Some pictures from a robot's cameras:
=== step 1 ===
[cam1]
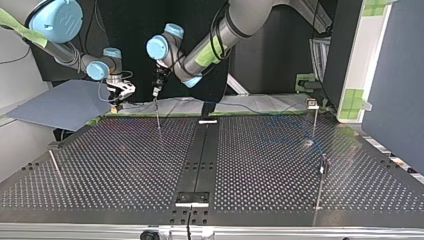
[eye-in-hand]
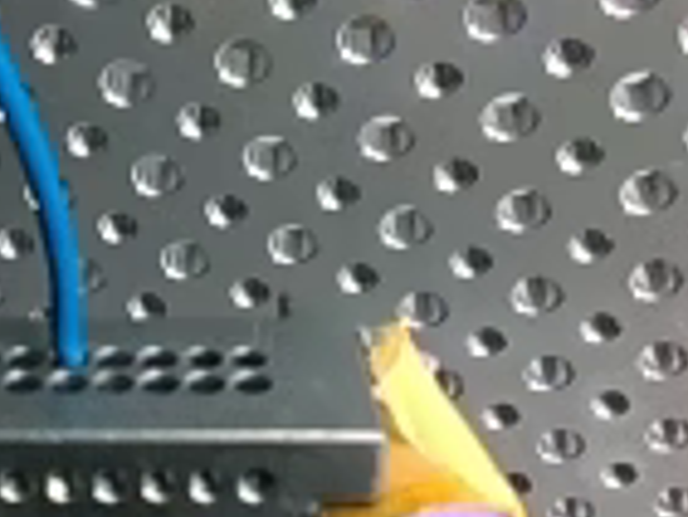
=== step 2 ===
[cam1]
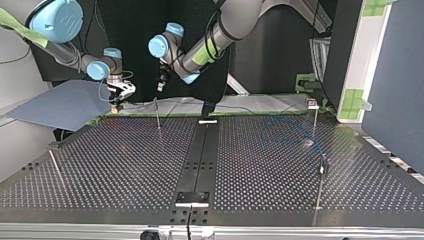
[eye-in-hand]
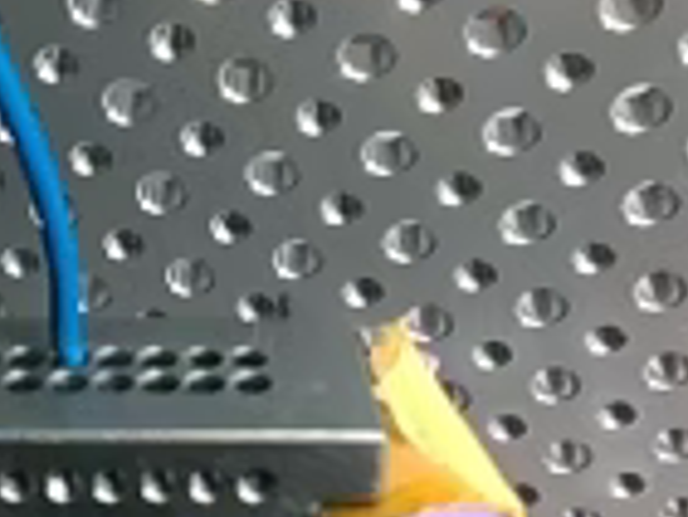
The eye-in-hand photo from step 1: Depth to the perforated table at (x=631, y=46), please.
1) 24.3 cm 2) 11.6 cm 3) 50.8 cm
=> 1
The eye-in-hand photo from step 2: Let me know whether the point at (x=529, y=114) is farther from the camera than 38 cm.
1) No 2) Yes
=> 1
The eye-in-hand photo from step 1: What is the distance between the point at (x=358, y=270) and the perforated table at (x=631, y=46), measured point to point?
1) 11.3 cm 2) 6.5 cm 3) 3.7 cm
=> 2
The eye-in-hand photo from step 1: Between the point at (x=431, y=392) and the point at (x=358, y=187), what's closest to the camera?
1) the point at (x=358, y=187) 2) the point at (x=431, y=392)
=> 2
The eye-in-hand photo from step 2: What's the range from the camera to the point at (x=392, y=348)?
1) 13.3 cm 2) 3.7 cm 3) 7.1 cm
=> 1
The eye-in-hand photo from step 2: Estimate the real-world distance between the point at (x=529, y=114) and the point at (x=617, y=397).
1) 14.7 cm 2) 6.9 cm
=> 2
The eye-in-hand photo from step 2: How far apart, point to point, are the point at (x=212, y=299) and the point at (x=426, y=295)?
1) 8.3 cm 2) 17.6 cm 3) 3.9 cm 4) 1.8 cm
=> 3
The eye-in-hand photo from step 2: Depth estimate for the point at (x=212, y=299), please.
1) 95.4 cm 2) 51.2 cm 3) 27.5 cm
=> 3
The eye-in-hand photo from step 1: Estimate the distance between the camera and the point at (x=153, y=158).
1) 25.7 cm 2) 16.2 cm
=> 1
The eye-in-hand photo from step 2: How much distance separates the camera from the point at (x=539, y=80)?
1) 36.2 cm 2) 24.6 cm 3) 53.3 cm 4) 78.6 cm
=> 2
